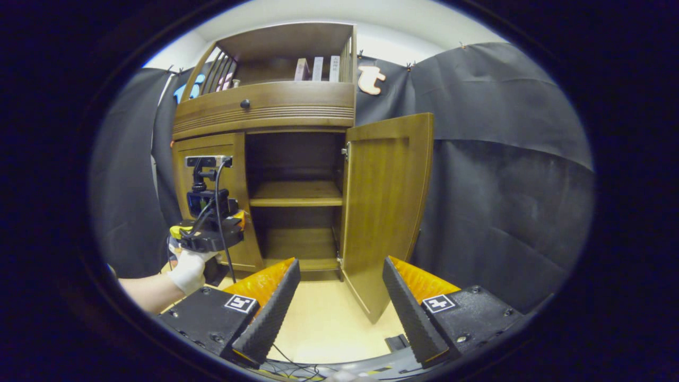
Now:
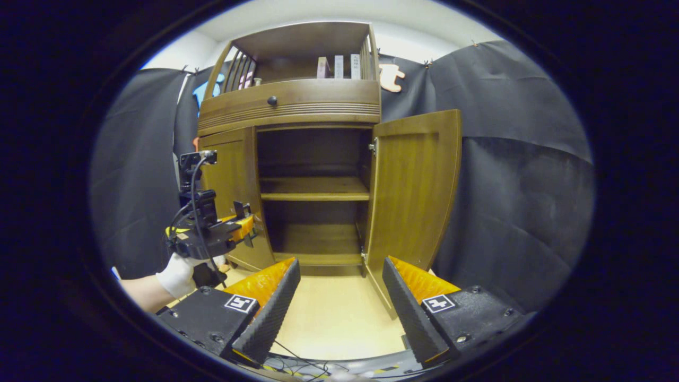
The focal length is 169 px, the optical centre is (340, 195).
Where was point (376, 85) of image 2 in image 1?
[353, 88]
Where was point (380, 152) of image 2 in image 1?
[352, 156]
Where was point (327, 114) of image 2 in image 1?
[300, 118]
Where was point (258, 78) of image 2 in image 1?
[236, 80]
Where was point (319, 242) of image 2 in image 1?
[295, 247]
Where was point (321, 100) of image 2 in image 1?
[295, 103]
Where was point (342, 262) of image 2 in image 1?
[319, 267]
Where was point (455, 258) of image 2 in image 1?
[435, 260]
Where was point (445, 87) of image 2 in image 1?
[425, 90]
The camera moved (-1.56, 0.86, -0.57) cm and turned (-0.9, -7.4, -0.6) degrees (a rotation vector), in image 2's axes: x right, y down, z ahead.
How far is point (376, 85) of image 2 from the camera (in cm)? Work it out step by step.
Match in image 1: (353, 88)
Lens distortion: too large to triangulate
Depth by eye ≈ 37.2 cm
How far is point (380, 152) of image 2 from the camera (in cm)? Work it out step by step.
Match in image 1: (352, 156)
Lens distortion: too large to triangulate
Depth by eye ≈ 39.5 cm
